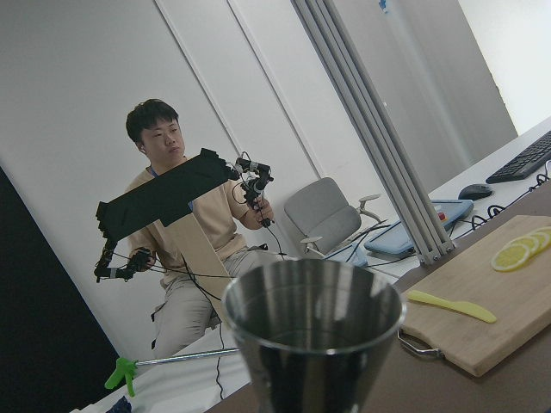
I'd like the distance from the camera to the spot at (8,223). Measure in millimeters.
2182 mm
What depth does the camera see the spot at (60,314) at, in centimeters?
224.2 cm
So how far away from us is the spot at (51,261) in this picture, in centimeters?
224.3 cm
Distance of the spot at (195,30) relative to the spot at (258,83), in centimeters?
50.7 cm
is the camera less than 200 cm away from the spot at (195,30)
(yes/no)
no
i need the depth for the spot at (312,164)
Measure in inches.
108.9 in
